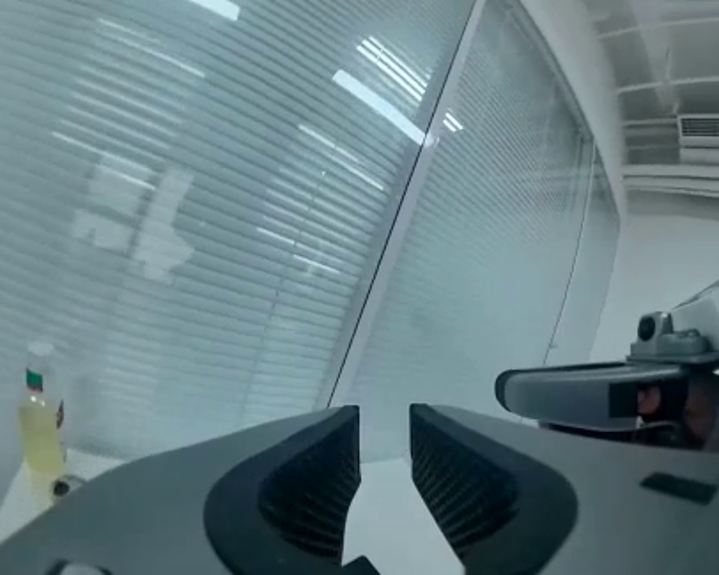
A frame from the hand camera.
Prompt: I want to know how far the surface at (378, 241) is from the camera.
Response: 54.0 cm

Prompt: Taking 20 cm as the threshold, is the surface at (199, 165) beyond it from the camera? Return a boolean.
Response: true

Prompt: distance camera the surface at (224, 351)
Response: 43.4 cm

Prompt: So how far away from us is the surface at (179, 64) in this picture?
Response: 29.7 cm

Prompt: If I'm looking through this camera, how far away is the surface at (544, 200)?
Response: 84.6 cm

